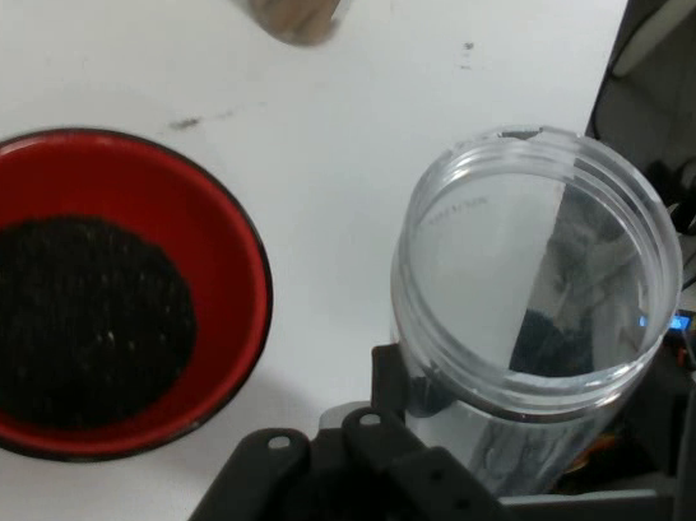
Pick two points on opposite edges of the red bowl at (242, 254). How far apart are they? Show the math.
Actual span ≈ 14.9 cm
Opposite edges: (126, 135), (126, 455)
Span in the image = 455 - 135 = 320 px
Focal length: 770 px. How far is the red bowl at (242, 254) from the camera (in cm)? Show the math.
Depth = focal length × actual span / span in the image = 770 × 14.9 / 320 = 35.9 cm
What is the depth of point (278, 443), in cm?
13.9
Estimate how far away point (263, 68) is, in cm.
48.1
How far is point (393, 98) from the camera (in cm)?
51.4
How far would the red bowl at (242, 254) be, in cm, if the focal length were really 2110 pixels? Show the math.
Depth = focal length × actual span / span in the image = 2110 × 14.9 / 320 = 98.2 cm
